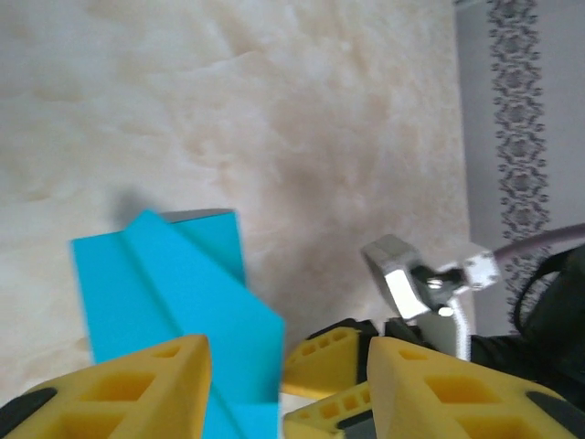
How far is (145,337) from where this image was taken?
18.3 centimetres

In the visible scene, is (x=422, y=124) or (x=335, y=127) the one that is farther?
(x=422, y=124)

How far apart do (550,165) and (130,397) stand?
0.70m

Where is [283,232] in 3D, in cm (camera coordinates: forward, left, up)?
(26.5, 0.2, -0.7)

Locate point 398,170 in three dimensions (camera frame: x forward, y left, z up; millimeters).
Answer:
(412, -128, 60)

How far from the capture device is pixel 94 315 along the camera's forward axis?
16.6 cm

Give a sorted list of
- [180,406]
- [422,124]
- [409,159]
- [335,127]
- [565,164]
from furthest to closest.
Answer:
[565,164] → [422,124] → [409,159] → [335,127] → [180,406]

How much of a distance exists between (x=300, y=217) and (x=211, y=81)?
11.6cm

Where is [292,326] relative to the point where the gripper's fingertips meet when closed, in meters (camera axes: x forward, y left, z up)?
(0.175, -0.004, -0.044)

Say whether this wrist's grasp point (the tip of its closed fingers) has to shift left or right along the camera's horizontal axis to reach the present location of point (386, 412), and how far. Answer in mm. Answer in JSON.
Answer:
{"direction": "right", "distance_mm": 22}

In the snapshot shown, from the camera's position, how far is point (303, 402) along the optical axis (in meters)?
0.27

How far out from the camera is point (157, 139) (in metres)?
0.19

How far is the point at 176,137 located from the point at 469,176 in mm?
607

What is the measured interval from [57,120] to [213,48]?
10.7 cm

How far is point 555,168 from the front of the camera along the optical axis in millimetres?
576

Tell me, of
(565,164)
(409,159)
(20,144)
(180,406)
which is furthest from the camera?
(565,164)

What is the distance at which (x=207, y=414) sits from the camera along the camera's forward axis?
0.671 ft

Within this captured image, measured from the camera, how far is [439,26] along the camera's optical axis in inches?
21.39

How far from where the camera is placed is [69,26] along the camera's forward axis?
164mm

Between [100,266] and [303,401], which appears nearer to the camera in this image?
[100,266]

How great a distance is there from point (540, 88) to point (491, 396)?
69.4 centimetres

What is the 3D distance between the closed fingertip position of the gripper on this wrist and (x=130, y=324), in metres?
0.12

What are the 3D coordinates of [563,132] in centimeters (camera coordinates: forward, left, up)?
(56.8, -44.3, 14.4)

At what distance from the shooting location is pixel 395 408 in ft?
0.24

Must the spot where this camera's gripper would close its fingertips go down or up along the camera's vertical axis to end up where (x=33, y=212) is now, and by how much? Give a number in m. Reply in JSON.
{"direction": "up", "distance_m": 0.038}

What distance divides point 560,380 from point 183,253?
224 millimetres

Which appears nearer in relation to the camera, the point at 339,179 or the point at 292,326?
the point at 292,326
